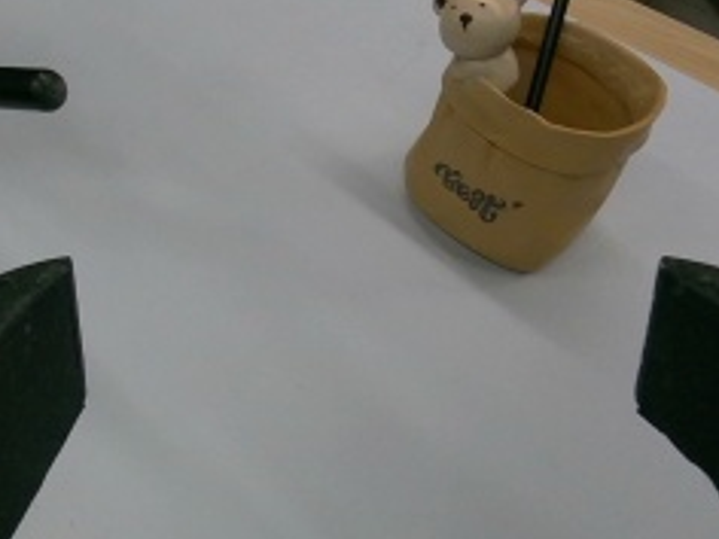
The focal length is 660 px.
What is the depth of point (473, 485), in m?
0.219
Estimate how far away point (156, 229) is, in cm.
28.2
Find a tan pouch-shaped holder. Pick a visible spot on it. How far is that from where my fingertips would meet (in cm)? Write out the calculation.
Where the fingertips would meet: at (352, 297), depth ≈ 11.2 cm
Tan pouch-shaped holder: at (513, 169), depth ≈ 24.0 cm
Forward = object depth - fingertip depth = 24.0 - 11.2 = 12.8 cm
Right of the fingertips ≈ 6.9 cm
Down from the fingertips ≈ -3.7 cm
Distance = √(forward² + right² + down²) = √(12.8² + 6.9² + (-3.7)²) = 15.0 cm
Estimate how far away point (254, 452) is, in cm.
22.2
